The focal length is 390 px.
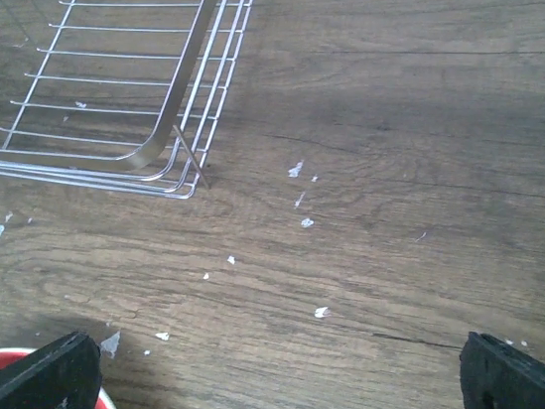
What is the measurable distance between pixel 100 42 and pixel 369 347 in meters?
0.396

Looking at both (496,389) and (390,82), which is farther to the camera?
(390,82)

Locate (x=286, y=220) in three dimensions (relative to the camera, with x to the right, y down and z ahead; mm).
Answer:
(11, 13, 296)

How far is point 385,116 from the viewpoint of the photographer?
31.1 centimetres

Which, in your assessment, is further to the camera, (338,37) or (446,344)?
(338,37)

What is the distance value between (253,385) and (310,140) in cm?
19.0

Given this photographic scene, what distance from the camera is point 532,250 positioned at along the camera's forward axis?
0.828ft

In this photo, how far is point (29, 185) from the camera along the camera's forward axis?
1.190ft

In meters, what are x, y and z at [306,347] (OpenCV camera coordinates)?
(0.023, 0.098, 0.260)

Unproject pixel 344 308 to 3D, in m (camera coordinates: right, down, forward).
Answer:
(0.050, 0.072, 0.264)

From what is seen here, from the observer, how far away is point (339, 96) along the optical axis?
0.327 metres

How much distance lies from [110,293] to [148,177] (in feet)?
0.326

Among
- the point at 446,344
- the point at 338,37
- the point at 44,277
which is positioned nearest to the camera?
the point at 446,344

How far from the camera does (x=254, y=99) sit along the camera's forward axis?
1.128ft

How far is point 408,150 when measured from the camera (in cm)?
29.7

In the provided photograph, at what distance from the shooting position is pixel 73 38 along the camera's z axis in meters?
0.424

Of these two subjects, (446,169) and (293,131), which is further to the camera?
(293,131)

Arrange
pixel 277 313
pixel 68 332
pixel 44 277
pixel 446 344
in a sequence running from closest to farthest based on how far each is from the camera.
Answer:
pixel 446 344 → pixel 277 313 → pixel 68 332 → pixel 44 277

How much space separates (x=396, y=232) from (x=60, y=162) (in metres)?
0.222

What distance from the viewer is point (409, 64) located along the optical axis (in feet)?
1.063

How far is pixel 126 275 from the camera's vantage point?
0.308m

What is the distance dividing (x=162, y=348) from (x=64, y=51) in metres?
0.337

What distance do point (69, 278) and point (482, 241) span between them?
12.54 inches
